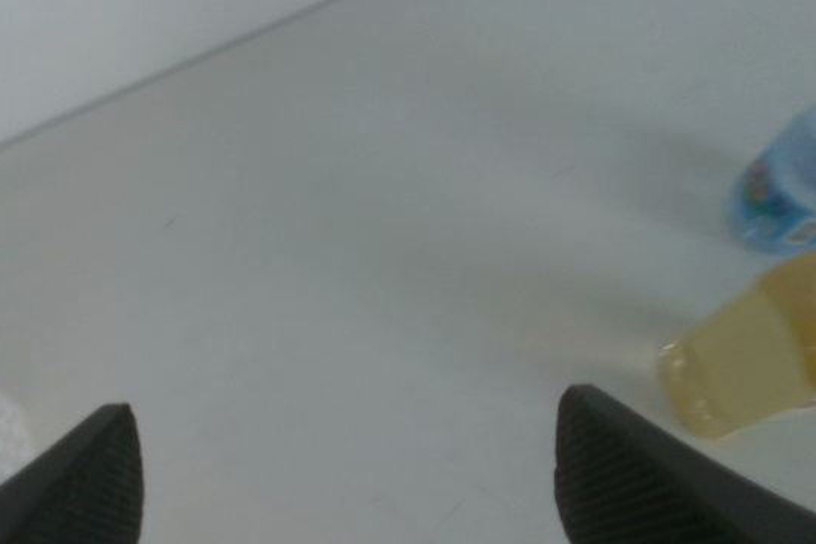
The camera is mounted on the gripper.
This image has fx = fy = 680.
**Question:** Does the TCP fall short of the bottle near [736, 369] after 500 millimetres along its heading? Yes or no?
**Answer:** No

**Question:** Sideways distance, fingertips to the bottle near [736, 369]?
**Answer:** Close to 21.1 centimetres to the right.

